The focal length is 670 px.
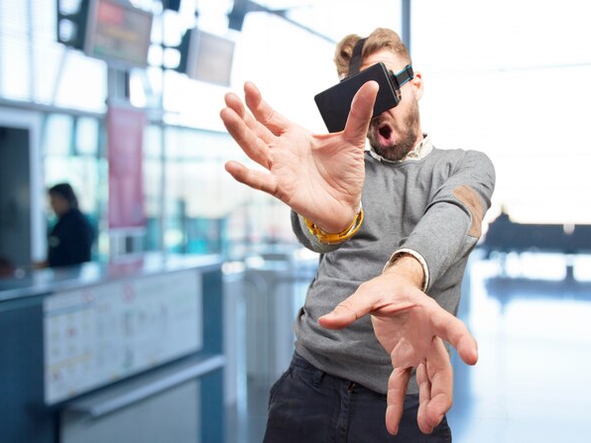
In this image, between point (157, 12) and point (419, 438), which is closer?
point (419, 438)

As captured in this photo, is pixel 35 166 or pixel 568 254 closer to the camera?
pixel 35 166

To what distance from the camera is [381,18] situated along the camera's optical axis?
536 centimetres

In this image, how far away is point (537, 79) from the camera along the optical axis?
479 centimetres

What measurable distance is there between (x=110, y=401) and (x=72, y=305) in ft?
1.44

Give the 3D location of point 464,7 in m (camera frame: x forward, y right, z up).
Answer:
(5.03, 1.27, 1.62)

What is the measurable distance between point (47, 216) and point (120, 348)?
2325mm

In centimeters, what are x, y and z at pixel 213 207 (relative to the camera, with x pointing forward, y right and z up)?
(692, -85, 14)

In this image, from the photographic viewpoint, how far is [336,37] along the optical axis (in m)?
7.30

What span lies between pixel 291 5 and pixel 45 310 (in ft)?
17.3

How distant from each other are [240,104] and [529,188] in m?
5.04

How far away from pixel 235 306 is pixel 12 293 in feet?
8.68

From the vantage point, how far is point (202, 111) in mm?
5801

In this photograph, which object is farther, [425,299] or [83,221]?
[83,221]

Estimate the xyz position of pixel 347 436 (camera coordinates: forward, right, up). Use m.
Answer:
(1.35, 0.11, -0.44)

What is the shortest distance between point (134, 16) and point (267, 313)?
231 centimetres

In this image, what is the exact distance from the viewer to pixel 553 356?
5.37m

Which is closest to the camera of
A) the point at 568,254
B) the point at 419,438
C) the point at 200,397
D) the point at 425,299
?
the point at 425,299

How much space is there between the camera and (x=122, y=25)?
419 centimetres

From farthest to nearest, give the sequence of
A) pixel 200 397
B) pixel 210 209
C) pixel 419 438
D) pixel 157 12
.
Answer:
pixel 210 209, pixel 157 12, pixel 200 397, pixel 419 438

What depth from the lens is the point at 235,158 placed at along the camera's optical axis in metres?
6.85

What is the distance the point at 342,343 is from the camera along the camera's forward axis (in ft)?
4.45

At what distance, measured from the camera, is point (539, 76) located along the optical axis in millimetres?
4777
